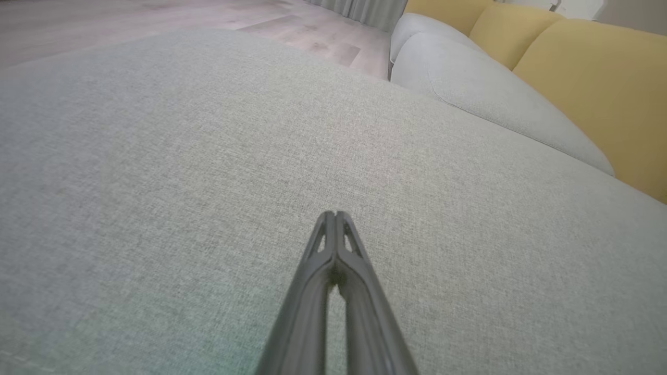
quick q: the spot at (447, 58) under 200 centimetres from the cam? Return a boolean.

true

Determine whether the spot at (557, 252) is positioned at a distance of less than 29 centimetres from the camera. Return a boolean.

true

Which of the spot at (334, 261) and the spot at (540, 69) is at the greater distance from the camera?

the spot at (540, 69)

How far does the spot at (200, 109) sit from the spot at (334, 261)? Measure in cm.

18.6 centimetres

